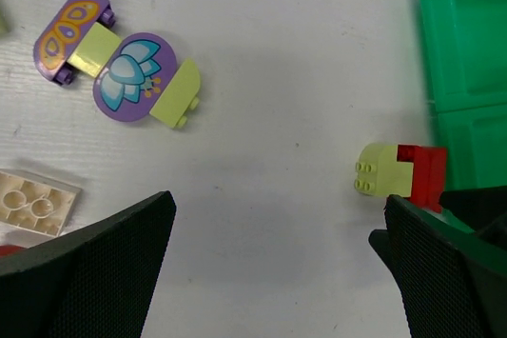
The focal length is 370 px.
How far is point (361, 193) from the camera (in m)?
0.355
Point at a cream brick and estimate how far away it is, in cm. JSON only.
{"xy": [32, 201], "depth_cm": 23.7}
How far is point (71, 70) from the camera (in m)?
0.245
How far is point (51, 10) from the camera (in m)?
0.251
